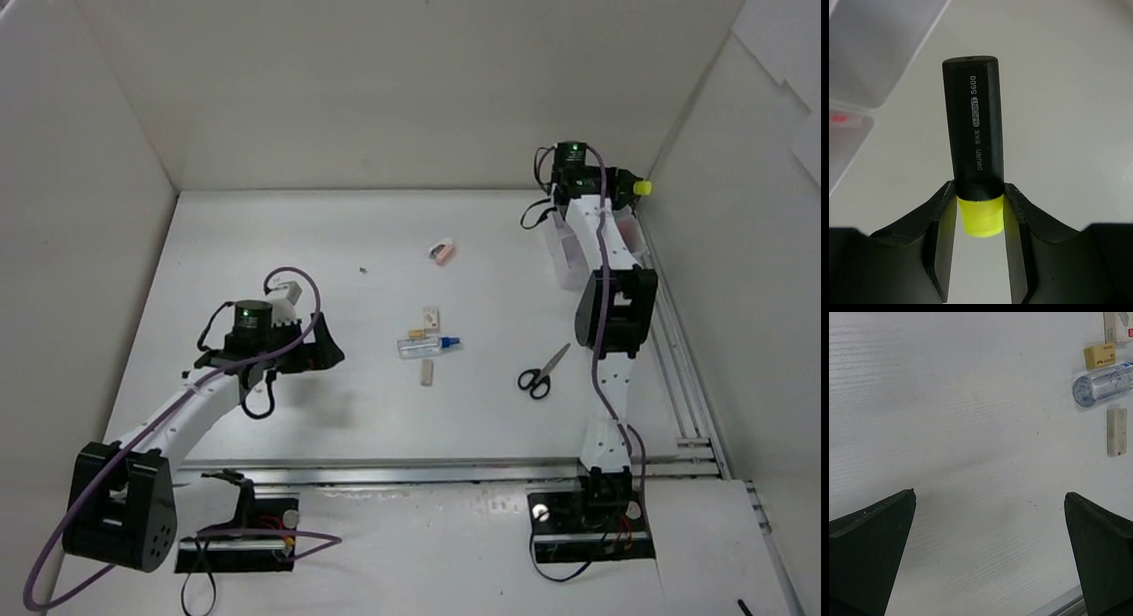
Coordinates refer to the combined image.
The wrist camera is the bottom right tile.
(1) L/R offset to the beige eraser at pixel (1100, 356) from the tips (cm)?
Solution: Close to 11.1 centimetres right.
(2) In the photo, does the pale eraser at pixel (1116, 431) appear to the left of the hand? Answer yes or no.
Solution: No
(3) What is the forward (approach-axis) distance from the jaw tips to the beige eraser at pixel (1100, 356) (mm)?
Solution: Approximately 168 millimetres.
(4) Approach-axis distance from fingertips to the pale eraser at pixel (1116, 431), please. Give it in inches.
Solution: Around 5.1 inches to go.
